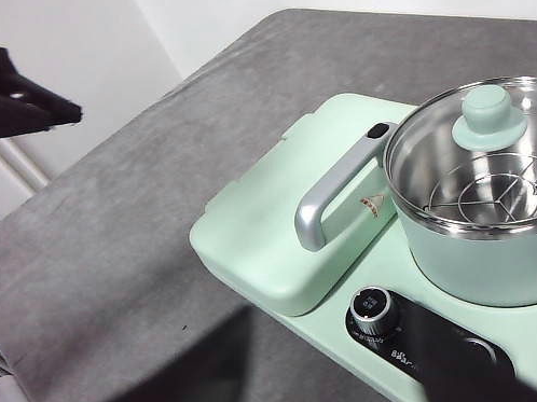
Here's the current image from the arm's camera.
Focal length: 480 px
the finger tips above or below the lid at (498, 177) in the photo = below
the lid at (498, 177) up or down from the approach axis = down
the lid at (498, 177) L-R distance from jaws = right 133 mm
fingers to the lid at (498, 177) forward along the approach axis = 259 mm
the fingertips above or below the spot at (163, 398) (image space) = above
